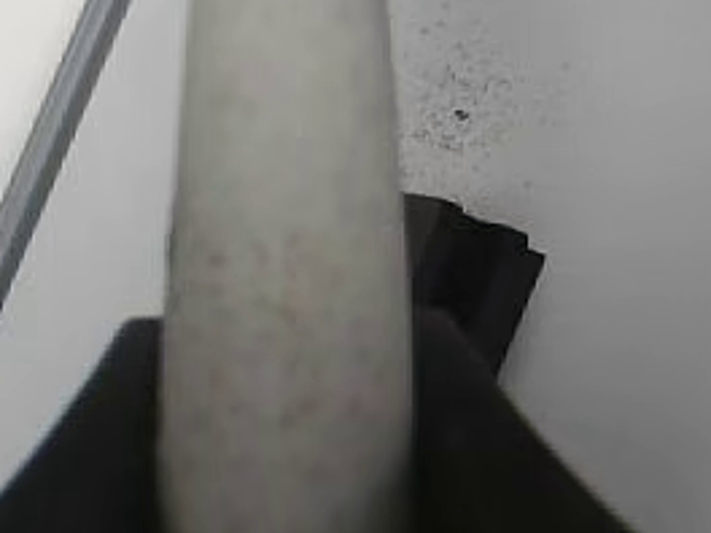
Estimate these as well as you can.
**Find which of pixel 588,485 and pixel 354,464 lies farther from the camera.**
Pixel 588,485

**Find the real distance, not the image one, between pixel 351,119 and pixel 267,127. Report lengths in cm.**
0.7 centimeters

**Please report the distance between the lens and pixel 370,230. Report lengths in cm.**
9.9 centimeters

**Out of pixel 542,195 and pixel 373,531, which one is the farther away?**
Pixel 542,195

